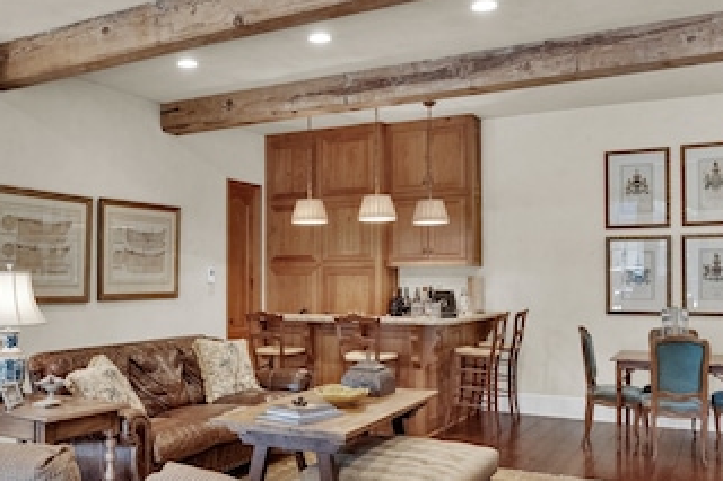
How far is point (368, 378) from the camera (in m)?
4.52
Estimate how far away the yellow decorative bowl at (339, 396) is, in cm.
413.5
